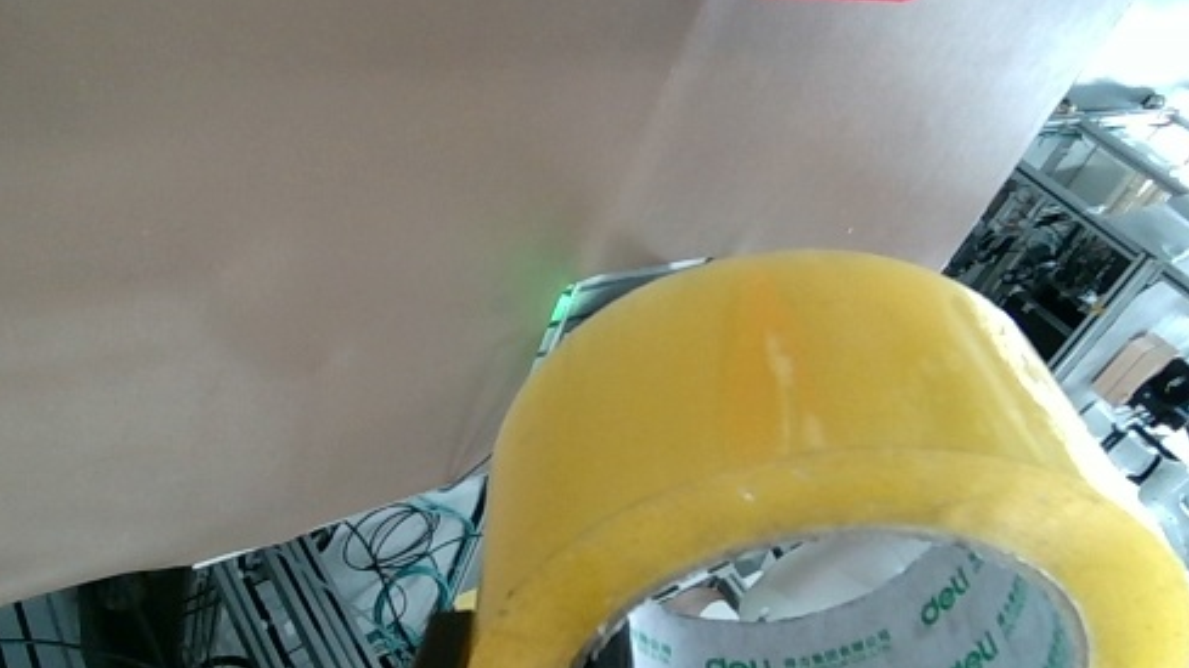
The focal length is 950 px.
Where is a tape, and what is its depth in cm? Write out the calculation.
Pixel: (771, 397)
Edge pixels: (485, 546), (1169, 550)
Span in the image = sqrt((1169 - 485)^2 + (550 - 546)^2) = 684 px
True span: about 9.2 cm
Distance from the camera = focal length * true span / span in the image = 950 * 9.2 / 684 = 12.8 cm
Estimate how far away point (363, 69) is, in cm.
58.9
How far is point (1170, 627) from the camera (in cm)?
13.1
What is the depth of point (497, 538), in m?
0.137
